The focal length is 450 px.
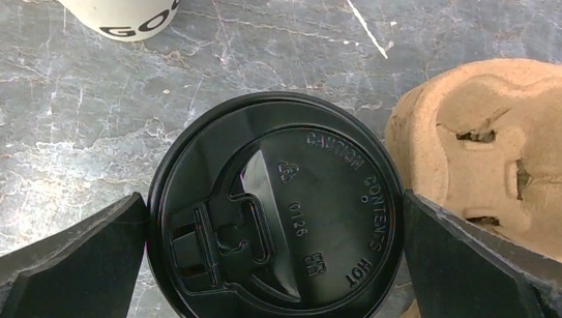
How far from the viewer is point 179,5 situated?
26.7 cm

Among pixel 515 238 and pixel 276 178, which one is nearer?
pixel 276 178

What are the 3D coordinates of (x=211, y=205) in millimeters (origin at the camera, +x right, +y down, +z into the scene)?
(-22, 14, 139)

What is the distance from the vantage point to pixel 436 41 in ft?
0.953

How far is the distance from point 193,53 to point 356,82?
0.334 feet

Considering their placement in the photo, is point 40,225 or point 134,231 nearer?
point 134,231

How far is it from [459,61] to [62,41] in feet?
0.804

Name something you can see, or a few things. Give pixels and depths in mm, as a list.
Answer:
- brown pulp cup carrier (524, 152): 244 mm

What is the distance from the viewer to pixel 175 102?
0.261 metres

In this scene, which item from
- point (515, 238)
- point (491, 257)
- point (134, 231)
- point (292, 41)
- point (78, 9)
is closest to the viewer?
point (491, 257)

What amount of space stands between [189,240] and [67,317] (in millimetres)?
47

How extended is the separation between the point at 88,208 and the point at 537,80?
239mm

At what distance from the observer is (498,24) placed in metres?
0.299

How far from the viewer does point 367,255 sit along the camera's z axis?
0.143 metres

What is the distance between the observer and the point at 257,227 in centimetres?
14.1

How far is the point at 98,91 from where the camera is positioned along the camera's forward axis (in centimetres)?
25.6

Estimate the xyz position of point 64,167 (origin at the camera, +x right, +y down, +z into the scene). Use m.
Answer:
(-0.121, 0.005, 0.249)

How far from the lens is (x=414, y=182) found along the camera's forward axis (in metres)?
0.197
